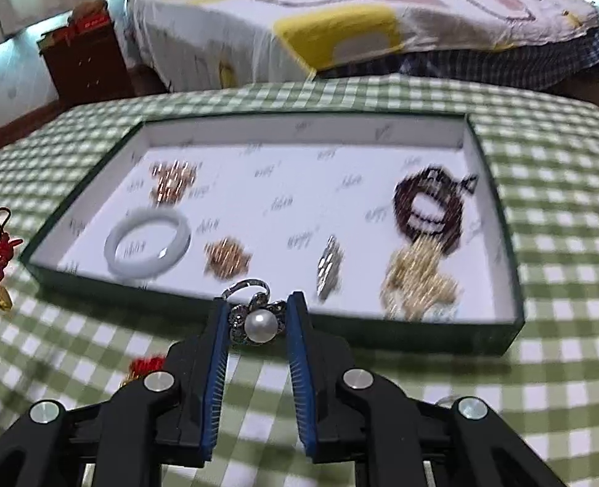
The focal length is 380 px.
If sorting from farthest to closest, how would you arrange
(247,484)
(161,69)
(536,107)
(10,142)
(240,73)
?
1. (10,142)
2. (161,69)
3. (240,73)
4. (536,107)
5. (247,484)

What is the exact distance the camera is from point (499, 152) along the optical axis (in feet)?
1.020

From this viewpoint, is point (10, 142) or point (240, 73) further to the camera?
point (10, 142)

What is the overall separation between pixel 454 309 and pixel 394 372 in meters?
0.054

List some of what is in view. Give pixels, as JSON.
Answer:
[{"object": "white jade bangle", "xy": [148, 243]}, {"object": "dark bead bracelet", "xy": [430, 203]}, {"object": "pearl ring", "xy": [256, 324]}]

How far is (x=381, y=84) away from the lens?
475mm

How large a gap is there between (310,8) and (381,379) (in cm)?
62.8

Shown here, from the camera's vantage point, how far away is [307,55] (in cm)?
50.9

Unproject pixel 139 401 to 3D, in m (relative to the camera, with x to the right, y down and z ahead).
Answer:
(-0.033, 0.034, 0.070)

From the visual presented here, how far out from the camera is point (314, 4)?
1.884 feet

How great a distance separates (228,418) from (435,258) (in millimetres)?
148

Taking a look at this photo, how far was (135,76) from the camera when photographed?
2174mm

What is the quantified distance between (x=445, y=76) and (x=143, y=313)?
2.213 ft

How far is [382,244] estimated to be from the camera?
253mm

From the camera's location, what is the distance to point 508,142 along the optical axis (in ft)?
1.040

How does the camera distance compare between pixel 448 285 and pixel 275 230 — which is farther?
pixel 275 230

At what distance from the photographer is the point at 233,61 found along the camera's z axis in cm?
64.0

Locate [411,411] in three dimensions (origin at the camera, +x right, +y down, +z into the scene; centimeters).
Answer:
(2.4, 3.6, 7.2)
